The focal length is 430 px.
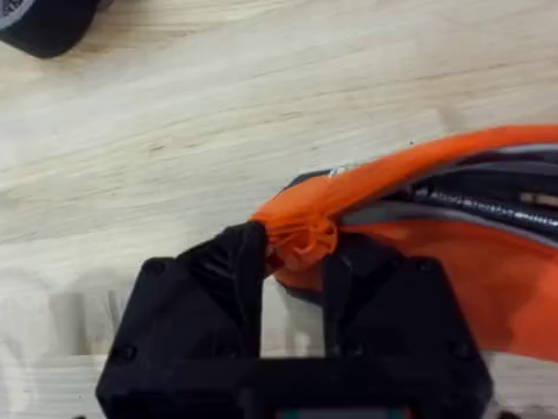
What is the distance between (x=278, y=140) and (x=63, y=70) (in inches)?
8.04

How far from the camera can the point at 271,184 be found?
0.284m

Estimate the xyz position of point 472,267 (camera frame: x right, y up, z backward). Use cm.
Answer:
(9.0, -2.7, -19.6)

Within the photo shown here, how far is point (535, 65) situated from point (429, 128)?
0.066 metres

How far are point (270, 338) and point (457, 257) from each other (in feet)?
0.436

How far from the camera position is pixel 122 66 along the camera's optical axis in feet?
1.099

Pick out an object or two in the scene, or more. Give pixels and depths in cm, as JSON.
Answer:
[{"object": "slim dark pen", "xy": [545, 218], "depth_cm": 19.2}, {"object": "orange bag", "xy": [493, 297], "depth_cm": 19.9}]

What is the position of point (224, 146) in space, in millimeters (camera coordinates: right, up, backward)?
(-38, 45, -298)

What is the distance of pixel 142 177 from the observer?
0.320 meters

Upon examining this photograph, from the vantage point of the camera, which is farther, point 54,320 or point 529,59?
point 54,320

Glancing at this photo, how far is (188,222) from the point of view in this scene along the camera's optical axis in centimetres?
30.3

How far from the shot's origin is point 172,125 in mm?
315

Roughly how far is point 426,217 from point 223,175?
14.8cm

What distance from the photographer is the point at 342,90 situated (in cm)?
27.3

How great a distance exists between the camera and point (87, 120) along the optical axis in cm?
34.2

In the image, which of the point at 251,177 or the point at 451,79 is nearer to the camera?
the point at 451,79

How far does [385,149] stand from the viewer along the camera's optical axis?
261mm

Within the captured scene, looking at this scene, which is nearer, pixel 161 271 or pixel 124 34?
pixel 161 271
